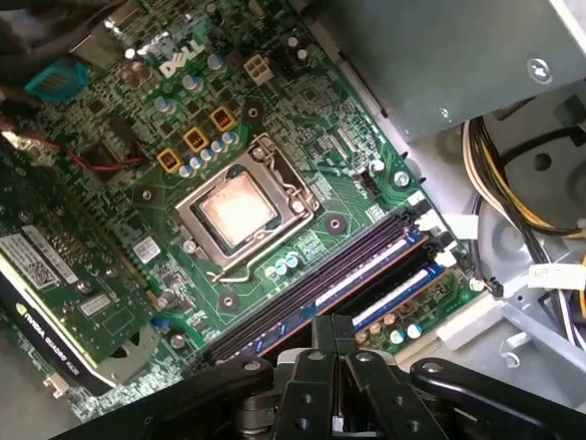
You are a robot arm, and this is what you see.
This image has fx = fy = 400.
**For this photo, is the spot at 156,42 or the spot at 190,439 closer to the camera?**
spot at 190,439

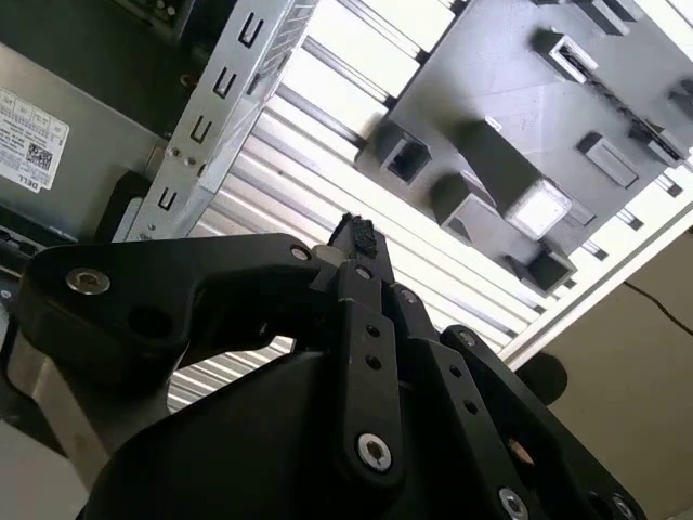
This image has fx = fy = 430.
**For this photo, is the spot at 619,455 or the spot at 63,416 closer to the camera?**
spot at 63,416

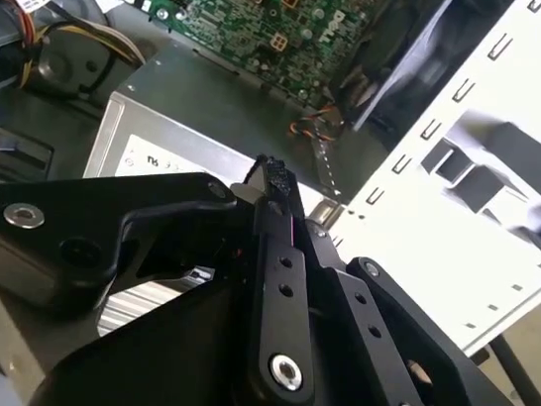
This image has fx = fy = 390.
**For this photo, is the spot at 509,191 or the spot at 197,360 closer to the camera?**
spot at 197,360

